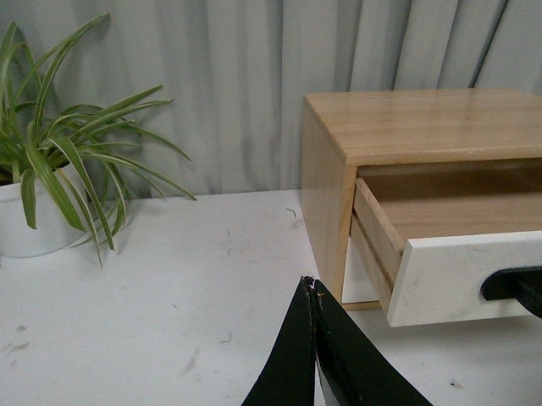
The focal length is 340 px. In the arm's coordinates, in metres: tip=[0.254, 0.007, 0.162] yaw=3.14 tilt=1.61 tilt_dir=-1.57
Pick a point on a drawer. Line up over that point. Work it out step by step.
Drawer: pixel (457, 271)
Going straight down, the gripper lands: below the image
Error right in the image ≈ 0.119 m
Error up in the image ≈ 0.098 m
Image right, in the arm's axes = (cos(yaw), sin(yaw)) = (cos(3.14), sin(3.14)) = (-1.000, 0.002)
Image up, in the arm's axes = (-sin(yaw), cos(yaw)) = (-0.002, -1.000)
Move = error right × image right + error up × image up = 0.119 × (-1.000, 0.002) + 0.098 × (-0.002, -1.000) = (-0.119, -0.098) m
Goal = tip + move = (0.254, 0.007) + (-0.119, -0.098) = (0.135, -0.091) m
Length of the move = √((-0.119)² + (-0.098)²) = 0.154 m
Lined up before the move (within 0.02 m)? 0.154 ≥ 0.02, so no
